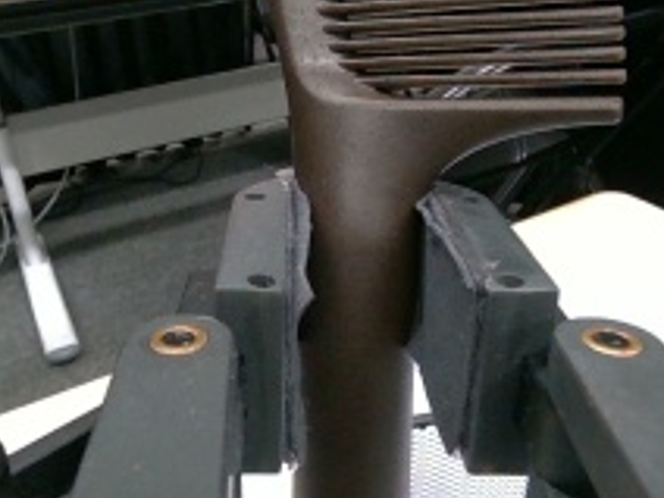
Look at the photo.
Point column 402, row 176 or point column 14, row 142, farther from camera?

point column 14, row 142

In this photo, does the dark brown plastic comb at pixel column 383, row 176 lie less than 20 cm from the point the shot was taken from? (yes/no)

yes

how much further back is point column 186, row 267 compared to point column 549, row 32

156.3 cm

Distance from point column 402, row 176 to the dark brown plastic comb at pixel column 383, row 176?

0.3 cm

